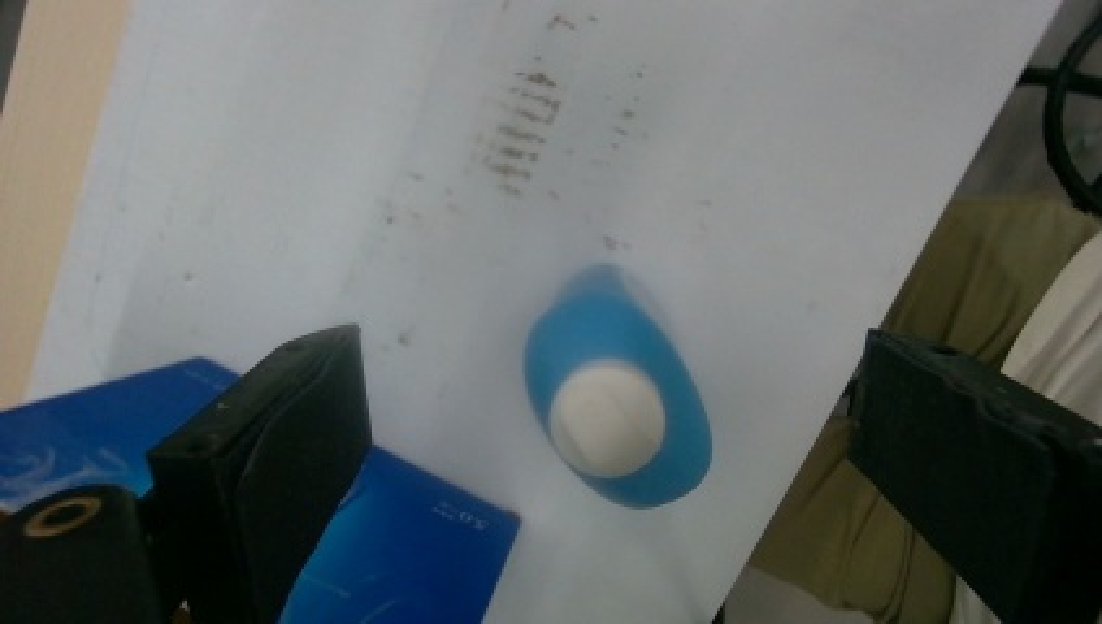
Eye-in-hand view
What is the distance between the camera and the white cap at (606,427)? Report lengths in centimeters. The depth is 15.5 cm.
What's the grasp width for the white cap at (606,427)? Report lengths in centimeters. Looks like 3.2 cm.
